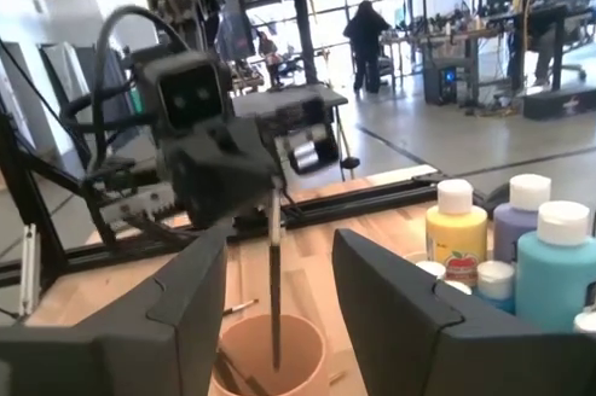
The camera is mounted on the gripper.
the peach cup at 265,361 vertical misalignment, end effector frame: down: 163 mm
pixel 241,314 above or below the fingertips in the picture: below
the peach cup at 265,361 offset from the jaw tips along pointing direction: 134 mm
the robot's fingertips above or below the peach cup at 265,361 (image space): above
